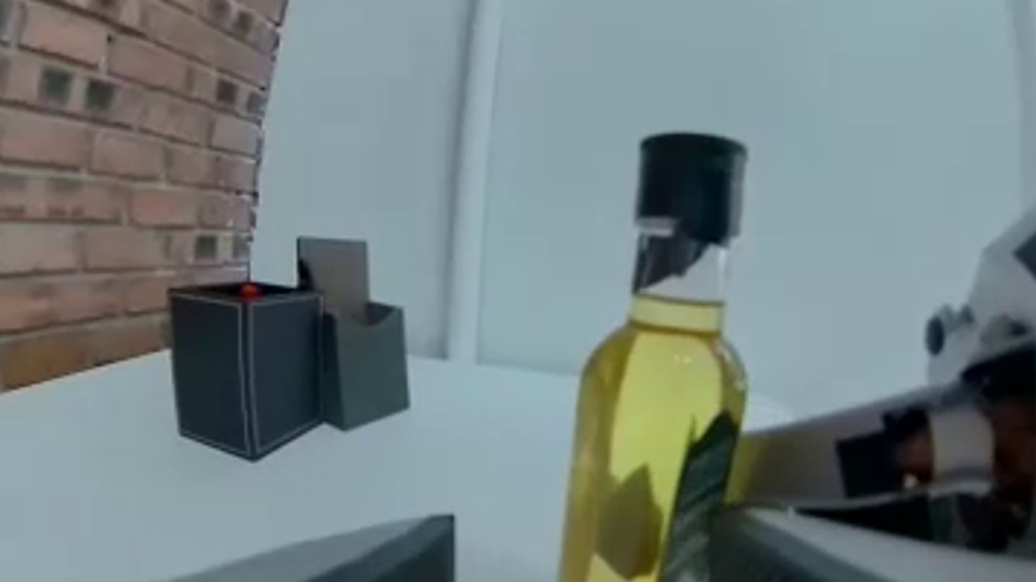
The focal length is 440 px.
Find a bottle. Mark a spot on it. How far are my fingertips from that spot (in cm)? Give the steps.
Where the fingertips would meet: at (596, 499), depth ≈ 11.0 cm
Bottle: at (650, 467), depth ≈ 11.0 cm
Ahead = object depth − fingertip depth = 11.0 − 11.0 = 0.0 cm
Right of the fingertips ≈ 1.4 cm
Down from the fingertips ≈ -0.9 cm
Distance = √(ahead² + right² + down²) = √(0.0² + 1.4² + (-0.9)²) = 1.7 cm
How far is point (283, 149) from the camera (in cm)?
61.8
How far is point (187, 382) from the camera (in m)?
0.261
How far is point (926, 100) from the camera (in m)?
0.514
